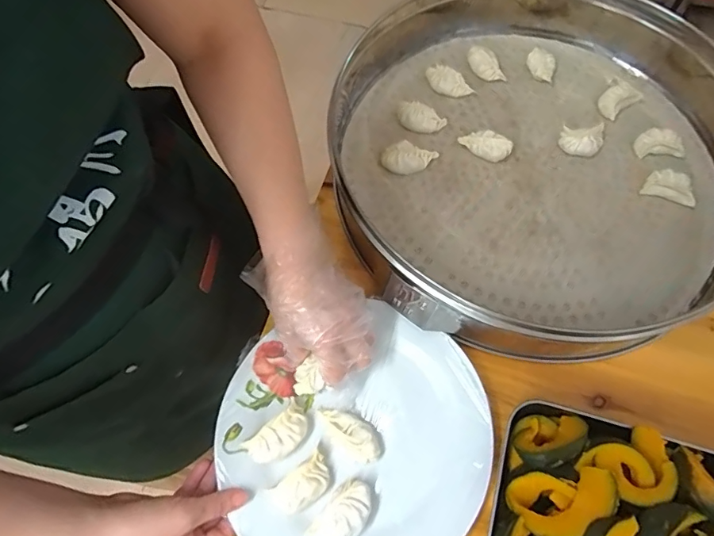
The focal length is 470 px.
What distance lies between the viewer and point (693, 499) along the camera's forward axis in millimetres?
388

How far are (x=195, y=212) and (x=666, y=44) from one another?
659 millimetres

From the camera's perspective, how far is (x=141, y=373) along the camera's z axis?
0.46m

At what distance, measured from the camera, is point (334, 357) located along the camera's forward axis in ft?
1.43

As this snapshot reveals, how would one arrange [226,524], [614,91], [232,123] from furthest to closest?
[614,91]
[226,524]
[232,123]

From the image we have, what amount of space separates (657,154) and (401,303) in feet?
1.33

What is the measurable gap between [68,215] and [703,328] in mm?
617

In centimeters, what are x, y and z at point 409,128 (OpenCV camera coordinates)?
(7.3, -19.1, 62.6)

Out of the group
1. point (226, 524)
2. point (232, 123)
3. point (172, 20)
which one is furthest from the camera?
point (226, 524)

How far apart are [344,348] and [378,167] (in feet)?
0.89

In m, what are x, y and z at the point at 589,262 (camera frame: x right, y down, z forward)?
(0.279, -0.007, 0.540)

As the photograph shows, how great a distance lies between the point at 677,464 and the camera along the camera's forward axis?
407 mm

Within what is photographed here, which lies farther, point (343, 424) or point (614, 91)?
point (614, 91)

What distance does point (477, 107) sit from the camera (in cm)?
64.5

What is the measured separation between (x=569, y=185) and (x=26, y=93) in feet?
1.86

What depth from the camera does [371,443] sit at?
0.45 meters

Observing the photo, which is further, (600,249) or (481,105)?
(481,105)

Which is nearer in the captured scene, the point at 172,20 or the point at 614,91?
the point at 172,20

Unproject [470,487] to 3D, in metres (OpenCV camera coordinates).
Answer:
(0.109, 0.208, 0.445)

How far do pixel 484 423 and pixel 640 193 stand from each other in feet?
1.17

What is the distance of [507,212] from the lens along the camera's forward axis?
567mm

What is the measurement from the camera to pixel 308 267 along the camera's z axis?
0.42 meters

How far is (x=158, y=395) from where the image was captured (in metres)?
0.50
